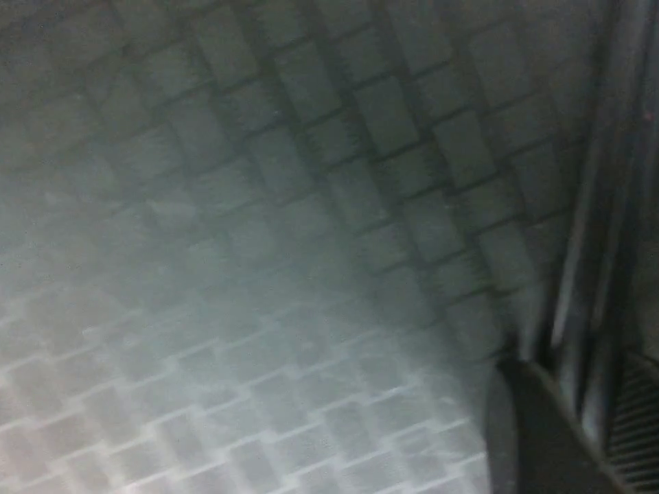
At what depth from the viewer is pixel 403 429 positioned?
0.115m

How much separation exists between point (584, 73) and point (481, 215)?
27 millimetres

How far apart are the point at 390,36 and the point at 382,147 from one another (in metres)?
0.017

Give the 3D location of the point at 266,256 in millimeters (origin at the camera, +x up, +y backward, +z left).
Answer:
(-2, -108, 11)

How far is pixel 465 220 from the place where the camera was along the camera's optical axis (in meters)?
0.105

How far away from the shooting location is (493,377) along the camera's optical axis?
0.362ft

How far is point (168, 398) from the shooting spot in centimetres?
11.5

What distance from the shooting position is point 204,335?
11.2 centimetres

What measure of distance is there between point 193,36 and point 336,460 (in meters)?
0.079

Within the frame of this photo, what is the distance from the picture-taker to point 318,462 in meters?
0.117

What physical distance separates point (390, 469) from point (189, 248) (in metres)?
0.056

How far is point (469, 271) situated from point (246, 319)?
40mm

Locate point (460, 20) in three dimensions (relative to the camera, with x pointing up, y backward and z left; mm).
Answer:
(36, -100, -21)

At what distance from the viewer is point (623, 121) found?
0.097 metres

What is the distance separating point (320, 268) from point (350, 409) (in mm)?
28

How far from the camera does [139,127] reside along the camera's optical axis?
0.103 m

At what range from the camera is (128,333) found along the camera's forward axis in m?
0.112

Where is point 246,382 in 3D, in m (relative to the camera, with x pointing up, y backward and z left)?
(-0.025, -0.114, 0.015)
